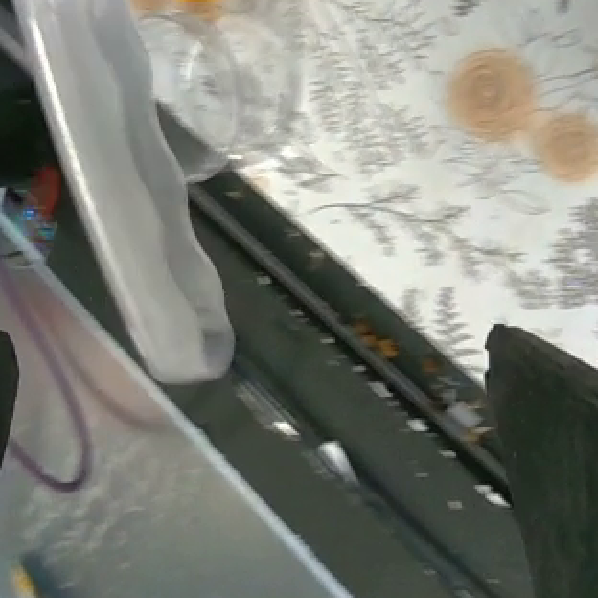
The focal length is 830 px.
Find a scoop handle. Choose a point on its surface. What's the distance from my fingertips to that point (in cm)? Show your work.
Where the fingertips would meet: at (248, 347), depth ~ 14.9 cm
Scoop handle: at (94, 77), depth ~ 18.6 cm
Forward = object depth - fingertip depth = 18.6 - 14.9 = 3.7 cm
Right of the fingertips ~ -3.5 cm
Down from the fingertips ~ -5.6 cm
Straight-line distance = sqrt(forward**2 + right**2 + down**2) = sqrt(3.7**2 + (-3.5)**2 + (-5.6)**2) = 7.6 cm
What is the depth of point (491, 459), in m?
0.417
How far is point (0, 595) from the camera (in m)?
0.724
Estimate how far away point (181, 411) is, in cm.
52.4
